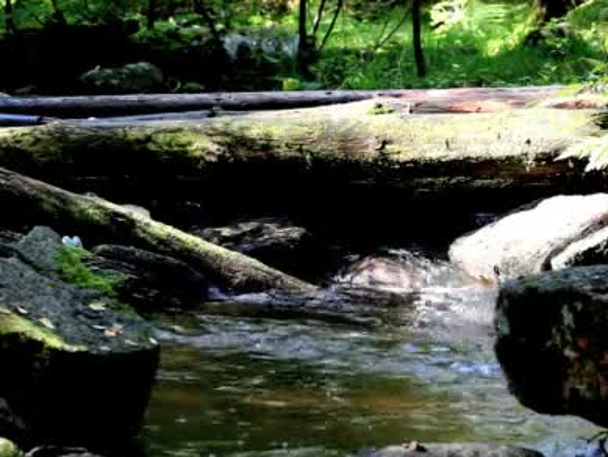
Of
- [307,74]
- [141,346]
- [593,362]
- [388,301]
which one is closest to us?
[593,362]

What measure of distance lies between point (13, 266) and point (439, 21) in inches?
469

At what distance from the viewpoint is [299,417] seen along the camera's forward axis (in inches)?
165

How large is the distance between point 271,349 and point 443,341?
95cm

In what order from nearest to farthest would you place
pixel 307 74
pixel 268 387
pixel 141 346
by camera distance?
pixel 141 346 → pixel 268 387 → pixel 307 74

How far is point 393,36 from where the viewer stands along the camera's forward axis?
14985mm

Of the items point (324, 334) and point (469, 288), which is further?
point (469, 288)

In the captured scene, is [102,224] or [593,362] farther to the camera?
[102,224]

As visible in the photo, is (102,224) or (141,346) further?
(102,224)

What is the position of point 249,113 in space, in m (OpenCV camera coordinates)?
(-0.42, -0.89, 8.16)

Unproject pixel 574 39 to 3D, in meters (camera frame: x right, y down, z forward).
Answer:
(3.23, -2.25, 12.66)

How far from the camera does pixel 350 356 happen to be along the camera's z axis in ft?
17.3

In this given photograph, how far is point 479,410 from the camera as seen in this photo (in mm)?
4326

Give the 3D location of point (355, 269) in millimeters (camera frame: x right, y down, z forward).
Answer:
(362, 291, 7431)

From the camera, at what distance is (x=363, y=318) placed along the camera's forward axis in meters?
6.19

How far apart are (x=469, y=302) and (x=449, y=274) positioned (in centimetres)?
65

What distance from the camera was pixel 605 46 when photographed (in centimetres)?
1158

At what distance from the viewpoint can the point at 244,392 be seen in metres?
4.56

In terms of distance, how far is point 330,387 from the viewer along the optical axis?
15.3 feet

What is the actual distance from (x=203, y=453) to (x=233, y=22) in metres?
12.9

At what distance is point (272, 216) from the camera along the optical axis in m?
7.81

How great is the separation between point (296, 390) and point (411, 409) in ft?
1.76

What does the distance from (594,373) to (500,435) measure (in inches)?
51.5
